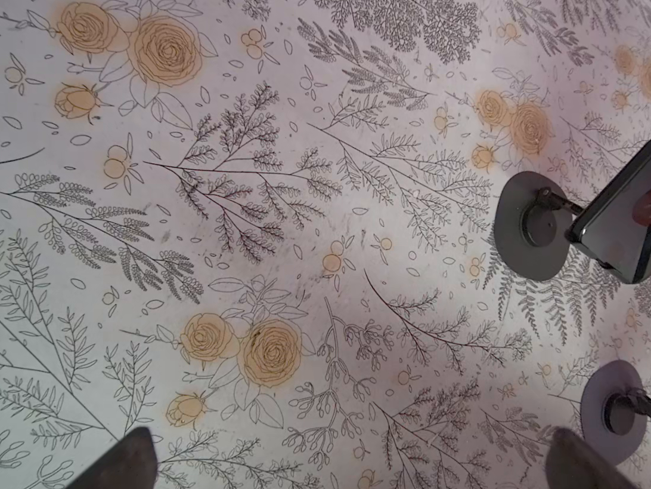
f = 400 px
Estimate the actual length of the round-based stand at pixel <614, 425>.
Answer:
It's 0.081 metres long.
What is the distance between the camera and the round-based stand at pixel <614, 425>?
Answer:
0.344 metres or so.
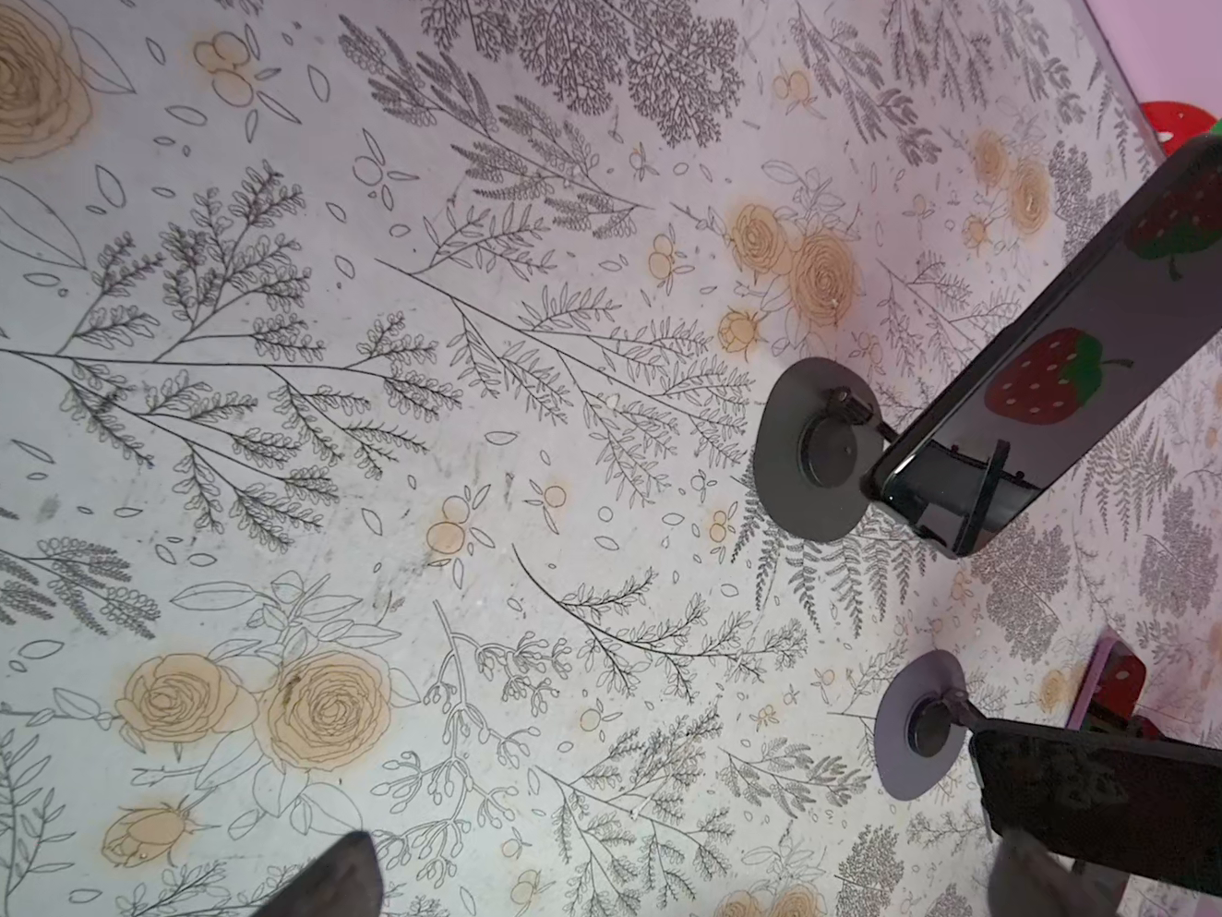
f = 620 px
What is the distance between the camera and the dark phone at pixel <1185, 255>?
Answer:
0.204 metres or so.
